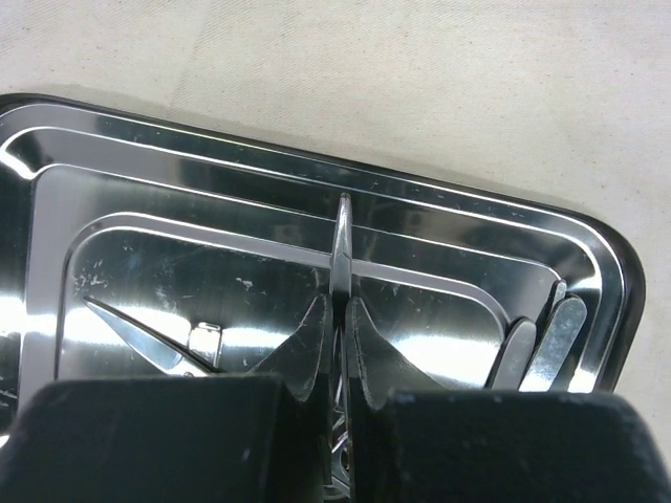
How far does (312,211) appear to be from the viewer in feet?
0.479

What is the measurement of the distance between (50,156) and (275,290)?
9.1 centimetres

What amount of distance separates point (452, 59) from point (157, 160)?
0.349 feet

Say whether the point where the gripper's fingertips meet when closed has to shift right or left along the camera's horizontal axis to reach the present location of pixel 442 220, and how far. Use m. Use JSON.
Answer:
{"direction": "right", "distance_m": 0.037}

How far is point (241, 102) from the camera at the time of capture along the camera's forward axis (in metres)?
0.139

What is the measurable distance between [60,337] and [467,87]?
0.174 meters

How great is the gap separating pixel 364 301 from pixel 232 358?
0.055 metres

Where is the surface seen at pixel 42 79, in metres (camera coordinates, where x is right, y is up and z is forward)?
(-0.102, 0.060, 0.138)

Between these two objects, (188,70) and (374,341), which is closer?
(374,341)

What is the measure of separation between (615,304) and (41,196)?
0.694ft

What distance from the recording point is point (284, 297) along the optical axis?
0.152 meters

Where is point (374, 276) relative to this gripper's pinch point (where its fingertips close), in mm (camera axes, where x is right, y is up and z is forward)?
(13, 11, 2)

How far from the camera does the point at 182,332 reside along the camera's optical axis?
0.154 m

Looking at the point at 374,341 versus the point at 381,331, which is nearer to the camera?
the point at 374,341

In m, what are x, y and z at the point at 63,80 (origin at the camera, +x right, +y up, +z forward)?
(-0.095, 0.060, 0.138)

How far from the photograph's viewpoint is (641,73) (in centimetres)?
14.0

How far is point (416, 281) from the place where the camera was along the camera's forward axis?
152mm

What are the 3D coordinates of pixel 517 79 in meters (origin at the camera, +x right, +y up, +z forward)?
(0.059, 0.061, 0.139)

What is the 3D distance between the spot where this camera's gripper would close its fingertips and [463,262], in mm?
48

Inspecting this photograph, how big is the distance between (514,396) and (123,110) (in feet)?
0.497

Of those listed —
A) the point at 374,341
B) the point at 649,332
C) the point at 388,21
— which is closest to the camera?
the point at 374,341

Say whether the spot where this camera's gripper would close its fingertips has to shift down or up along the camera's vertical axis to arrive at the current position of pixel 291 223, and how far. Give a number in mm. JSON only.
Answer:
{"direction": "up", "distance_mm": 30}

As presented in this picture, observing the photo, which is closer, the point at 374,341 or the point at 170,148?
the point at 374,341

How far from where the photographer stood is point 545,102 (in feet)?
0.462

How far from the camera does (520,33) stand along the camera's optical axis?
0.137 m

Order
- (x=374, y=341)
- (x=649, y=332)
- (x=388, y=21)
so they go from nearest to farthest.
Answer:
(x=374, y=341) → (x=388, y=21) → (x=649, y=332)

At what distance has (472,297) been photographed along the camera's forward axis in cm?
15.3
